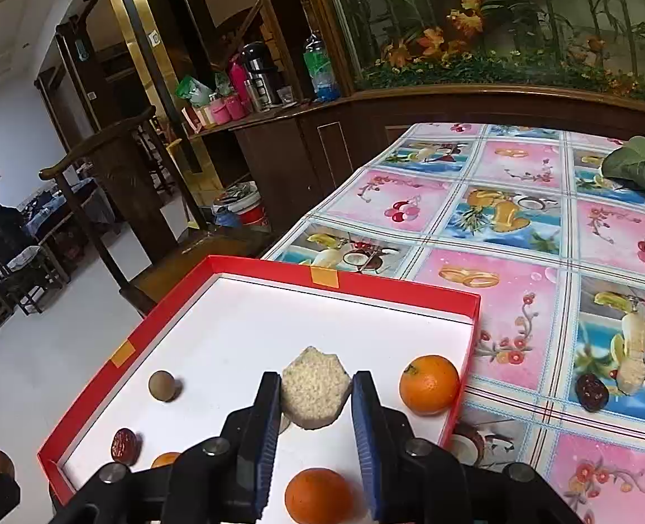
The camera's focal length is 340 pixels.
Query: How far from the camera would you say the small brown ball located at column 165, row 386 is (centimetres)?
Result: The small brown ball located at column 165, row 386 sits about 22.3 centimetres away.
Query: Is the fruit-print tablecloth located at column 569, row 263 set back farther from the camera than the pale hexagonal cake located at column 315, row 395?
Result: Yes.
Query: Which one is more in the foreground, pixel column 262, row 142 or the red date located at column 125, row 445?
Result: The red date located at column 125, row 445 is closest.
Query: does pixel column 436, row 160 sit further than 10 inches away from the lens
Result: Yes.
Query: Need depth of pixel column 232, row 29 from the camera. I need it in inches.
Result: Maybe 68.2 inches.
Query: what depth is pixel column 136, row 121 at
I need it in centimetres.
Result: It's 97.3 centimetres away.
